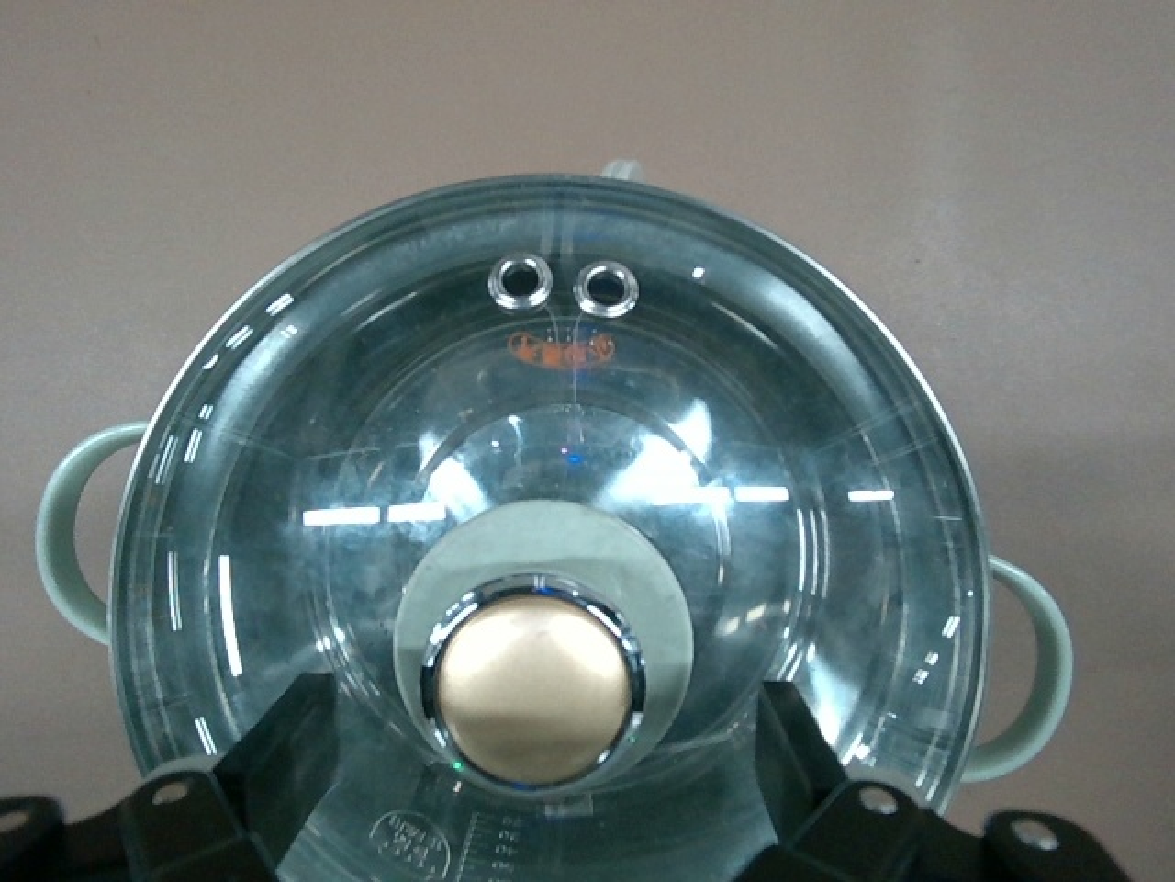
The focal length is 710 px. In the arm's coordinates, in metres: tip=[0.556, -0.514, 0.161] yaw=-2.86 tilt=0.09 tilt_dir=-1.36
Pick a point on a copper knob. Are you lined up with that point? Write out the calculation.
Copper knob: pixel (533, 684)
Spot straight below the gripper: (548, 718)
Error right in the image ≈ 0.000 m
Error up in the image ≈ 0.017 m
Image right, in the arm's axes = (cos(yaw), sin(yaw)) = (cos(-2.86), sin(-2.86)) = (-0.961, -0.278)
Image up, in the arm's axes = (-sin(yaw), cos(yaw)) = (0.278, -0.961)
Move = error right · image right + error up · image up = 0.000 · (-0.961, -0.278) + 0.017 · (0.278, -0.961) = (0.005, -0.016) m
Goal = tip + move = (0.556, -0.514) + (0.005, -0.016) = (0.561, -0.530) m
Distance to move = √(0.005² + (-0.016)²) = 0.017 m
Lined up (within 0.02 m)? 0.017 < 0.02, so yes
